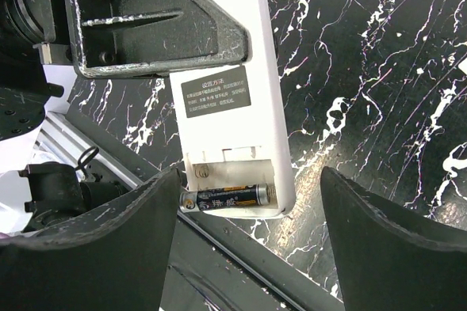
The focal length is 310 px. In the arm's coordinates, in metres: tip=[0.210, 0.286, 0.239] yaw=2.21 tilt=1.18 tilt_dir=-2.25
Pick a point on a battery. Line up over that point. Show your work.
Battery: at (254, 195)
Where the gripper would land: (251, 176)
Error right in the picture ≈ 0.008 m
Error up in the picture ≈ -0.010 m
Picture right, in the arm's axes = (cos(yaw), sin(yaw)) = (cos(2.21), sin(2.21)) = (-0.597, 0.803)
Picture up, in the arm's axes = (-sin(yaw), cos(yaw)) = (-0.803, -0.597)
Move = error right × picture right + error up × picture up = 0.008 × (-0.597, 0.803) + (-0.010) × (-0.803, -0.597) = (0.003, 0.012) m
New position = tip + move = (0.210, 0.286) + (0.003, 0.012) = (0.213, 0.298) m
Distance to move = √(0.003² + 0.012²) = 0.012 m
Lined up to begin with (within 0.02 m)? 0.012 < 0.02, so yes
